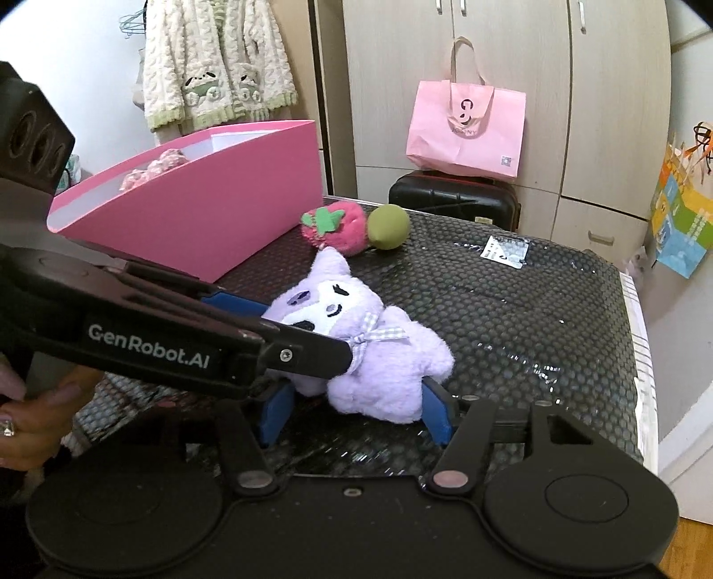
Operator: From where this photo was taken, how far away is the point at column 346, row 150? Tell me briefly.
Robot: 114.5 centimeters from the camera.
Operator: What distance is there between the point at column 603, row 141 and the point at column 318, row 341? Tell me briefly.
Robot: About 105.2 centimeters.
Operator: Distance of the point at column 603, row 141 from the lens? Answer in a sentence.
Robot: Its depth is about 66.8 centimeters.
